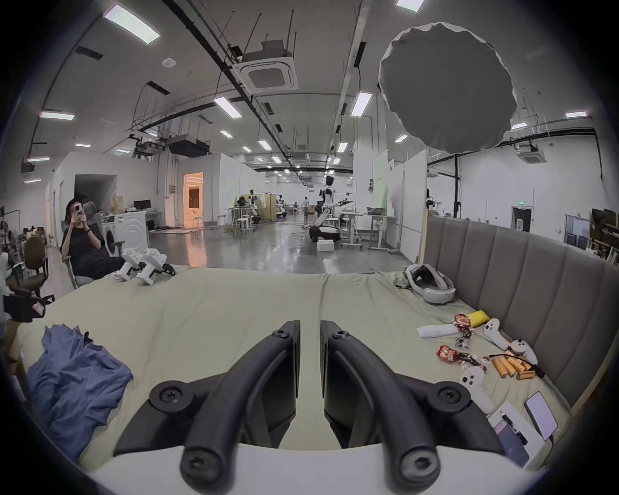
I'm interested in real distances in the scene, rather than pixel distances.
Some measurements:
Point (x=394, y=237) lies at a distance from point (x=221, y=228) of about 5.6 metres.
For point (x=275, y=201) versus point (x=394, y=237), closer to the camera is point (x=394, y=237).
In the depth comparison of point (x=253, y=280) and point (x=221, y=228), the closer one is point (x=253, y=280).
